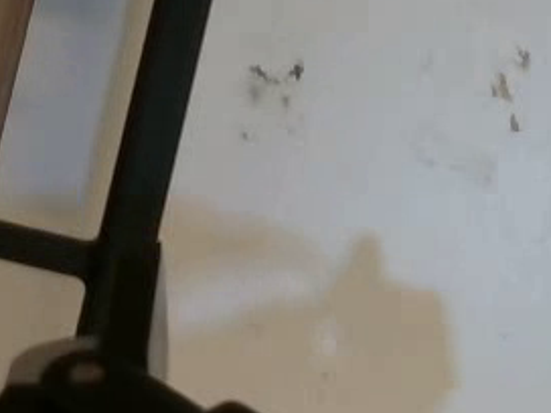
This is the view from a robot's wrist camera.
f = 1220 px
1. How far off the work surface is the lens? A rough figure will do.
38 cm
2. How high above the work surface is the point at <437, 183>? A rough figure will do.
0 cm
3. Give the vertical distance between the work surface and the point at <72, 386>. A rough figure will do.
25 cm
